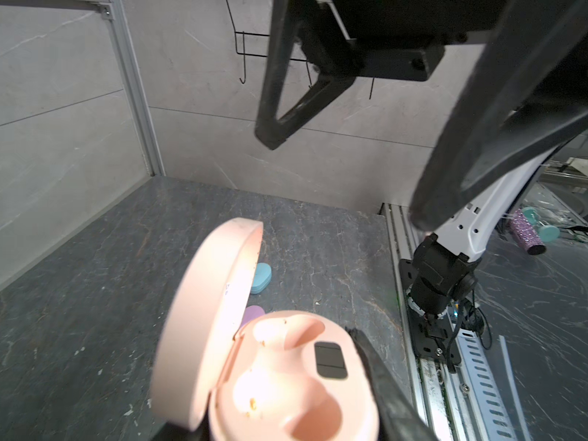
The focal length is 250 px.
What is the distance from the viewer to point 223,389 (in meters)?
0.064

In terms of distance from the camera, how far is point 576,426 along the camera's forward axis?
348mm

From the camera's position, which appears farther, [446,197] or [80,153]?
[80,153]

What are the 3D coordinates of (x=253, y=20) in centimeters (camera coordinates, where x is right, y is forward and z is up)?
(-9.2, 53.3, 41.9)

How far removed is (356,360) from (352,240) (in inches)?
21.30

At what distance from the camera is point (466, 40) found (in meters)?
0.105

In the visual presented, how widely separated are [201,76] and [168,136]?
21.6cm

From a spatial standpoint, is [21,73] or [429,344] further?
[21,73]

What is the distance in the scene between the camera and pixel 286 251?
0.563m

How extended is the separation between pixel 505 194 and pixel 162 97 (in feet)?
2.601

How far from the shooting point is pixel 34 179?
49.3 centimetres

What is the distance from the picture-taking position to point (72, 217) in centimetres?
58.3

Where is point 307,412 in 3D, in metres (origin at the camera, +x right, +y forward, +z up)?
(0.003, 0.064, -0.045)

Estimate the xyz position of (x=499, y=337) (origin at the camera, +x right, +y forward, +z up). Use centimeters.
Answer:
(36.0, 43.7, -19.1)

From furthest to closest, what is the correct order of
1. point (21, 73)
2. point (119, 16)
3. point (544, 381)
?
point (119, 16) > point (21, 73) > point (544, 381)

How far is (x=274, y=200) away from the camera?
2.309 ft

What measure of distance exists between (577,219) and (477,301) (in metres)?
0.546

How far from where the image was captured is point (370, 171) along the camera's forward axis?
681 millimetres

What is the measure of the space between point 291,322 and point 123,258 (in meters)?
0.554

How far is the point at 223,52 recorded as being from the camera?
22.91 inches

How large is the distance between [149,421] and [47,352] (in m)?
0.196

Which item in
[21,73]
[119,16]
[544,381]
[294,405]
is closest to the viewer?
[294,405]

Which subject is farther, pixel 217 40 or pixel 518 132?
pixel 217 40
